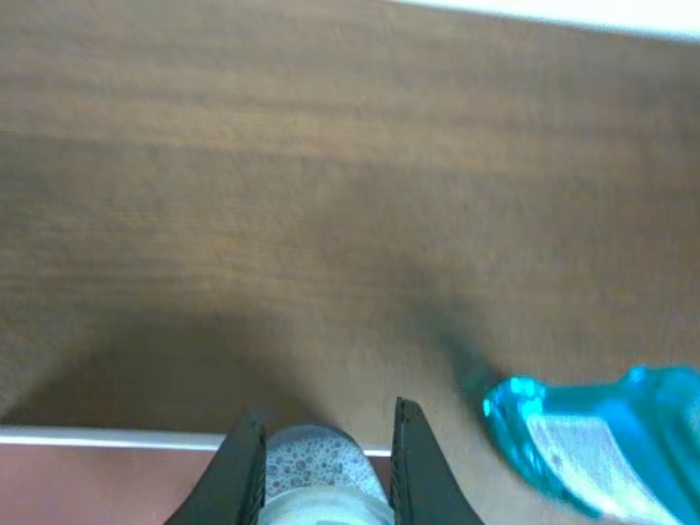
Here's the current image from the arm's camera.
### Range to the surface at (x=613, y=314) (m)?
0.337

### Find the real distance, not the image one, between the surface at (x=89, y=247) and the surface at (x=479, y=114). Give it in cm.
28.4

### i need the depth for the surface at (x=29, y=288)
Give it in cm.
24.6

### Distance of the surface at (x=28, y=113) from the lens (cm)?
27.5

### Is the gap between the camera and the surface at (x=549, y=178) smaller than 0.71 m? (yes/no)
Yes.

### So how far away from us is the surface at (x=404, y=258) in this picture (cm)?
30.9

